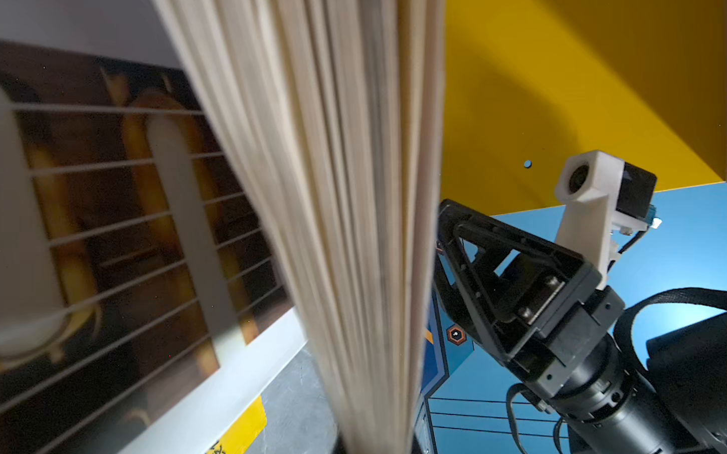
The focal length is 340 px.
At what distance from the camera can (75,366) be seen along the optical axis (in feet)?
0.240

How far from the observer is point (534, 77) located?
0.260m

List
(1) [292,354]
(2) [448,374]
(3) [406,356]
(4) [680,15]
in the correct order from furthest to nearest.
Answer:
(2) [448,374]
(4) [680,15]
(1) [292,354]
(3) [406,356]

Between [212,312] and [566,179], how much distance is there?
0.228 meters

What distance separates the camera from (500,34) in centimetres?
26.3

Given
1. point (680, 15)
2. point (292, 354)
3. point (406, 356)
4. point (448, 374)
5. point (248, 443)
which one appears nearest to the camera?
point (406, 356)

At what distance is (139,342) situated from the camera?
8.5 centimetres

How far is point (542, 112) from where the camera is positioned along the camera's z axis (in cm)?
26.2

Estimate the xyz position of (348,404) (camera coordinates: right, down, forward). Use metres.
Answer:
(-0.003, 0.035, 0.070)

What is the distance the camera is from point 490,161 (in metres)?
0.284

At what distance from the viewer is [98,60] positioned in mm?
84

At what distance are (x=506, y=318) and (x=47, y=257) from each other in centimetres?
17.4

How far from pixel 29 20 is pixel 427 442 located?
92.3 centimetres

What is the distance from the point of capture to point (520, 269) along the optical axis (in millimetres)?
193

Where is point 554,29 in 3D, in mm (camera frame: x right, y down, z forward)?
(142, -136, 248)

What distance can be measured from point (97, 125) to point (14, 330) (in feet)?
0.144

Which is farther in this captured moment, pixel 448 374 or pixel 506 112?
pixel 448 374

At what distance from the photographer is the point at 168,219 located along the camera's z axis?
3.78 inches

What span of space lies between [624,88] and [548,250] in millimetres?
154

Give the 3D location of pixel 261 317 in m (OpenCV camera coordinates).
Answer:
(-0.037, 0.031, 0.124)

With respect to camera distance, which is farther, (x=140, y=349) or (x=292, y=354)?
(x=292, y=354)

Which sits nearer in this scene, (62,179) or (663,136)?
(62,179)
